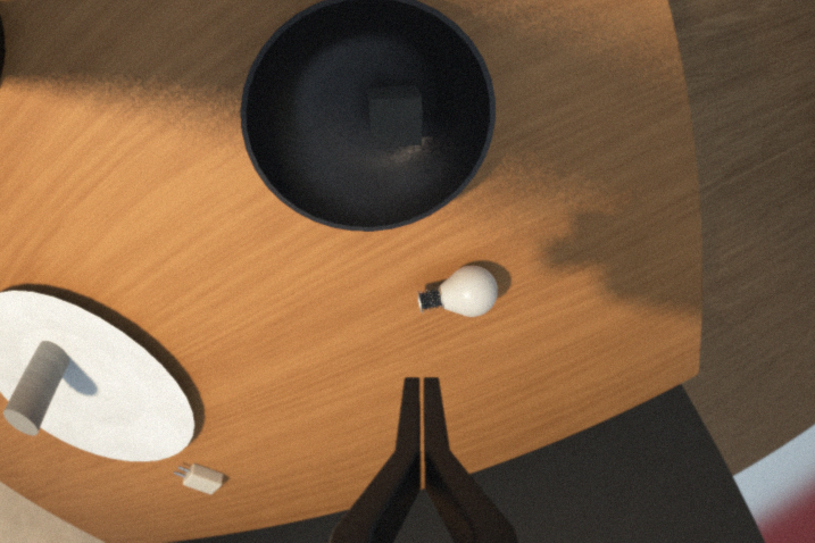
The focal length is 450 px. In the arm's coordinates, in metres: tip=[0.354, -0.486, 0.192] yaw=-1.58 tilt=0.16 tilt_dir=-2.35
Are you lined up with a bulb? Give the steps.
Bulb: at (463, 292)
Spot straight below the gripper: (389, 180)
Error right in the picture: about 0.045 m
Error up in the picture: about -0.078 m
Picture right, in the arm's axes = (cos(yaw), sin(yaw)) = (cos(-1.58), sin(-1.58)) = (-0.009, -1.000)
Picture up, in the arm's axes = (-sin(yaw), cos(yaw)) = (1.000, -0.009)
Move = error right * picture right + error up * picture up = 0.045 * (-0.009, -1.000) + (-0.078) * (1.000, -0.009) = (-0.078, -0.044) m
Goal = tip + move = (0.354, -0.486) + (-0.078, -0.044) = (0.276, -0.530) m
Distance to move = sqrt((-0.078)^2 + (-0.044)^2) = 0.090 m
Lined up (within 0.02 m)? 0.090 >= 0.02, so no
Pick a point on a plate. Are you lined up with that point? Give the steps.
Plate: at (97, 382)
Spot straight below the gripper: (389, 180)
Error right in the picture: about -0.301 m
Error up in the picture: about -0.181 m
Picture right, in the arm's axes = (cos(yaw), sin(yaw)) = (cos(-1.58), sin(-1.58)) = (-0.009, -1.000)
Picture up, in the arm's axes = (-sin(yaw), cos(yaw)) = (1.000, -0.009)
Move = error right * picture right + error up * picture up = -0.301 * (-0.009, -1.000) + (-0.181) * (1.000, -0.009) = (-0.178, 0.303) m
Goal = tip + move = (0.354, -0.486) + (-0.178, 0.303) = (0.176, -0.183) m
Distance to move = sqrt((-0.178)^2 + 0.303^2) = 0.351 m
Lined up (within 0.02 m)? 0.351 >= 0.02, so no
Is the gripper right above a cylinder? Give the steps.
Cylinder: at (36, 387)
Spot straight below the gripper: (389, 180)
Error right in the picture: about -0.321 m
Error up in the picture: about -0.129 m
Picture right, in the arm's axes = (cos(yaw), sin(yaw)) = (cos(-1.58), sin(-1.58)) = (-0.009, -1.000)
Picture up, in the arm's axes = (-sin(yaw), cos(yaw)) = (1.000, -0.009)
Move = error right * picture right + error up * picture up = -0.321 * (-0.009, -1.000) + (-0.129) * (1.000, -0.009) = (-0.126, 0.322) m
Goal = tip + move = (0.354, -0.486) + (-0.126, 0.322) = (0.228, -0.164) m
Distance to move = sqrt((-0.126)^2 + 0.322^2) = 0.346 m
Lined up (within 0.02 m)? 0.346 >= 0.02, so no
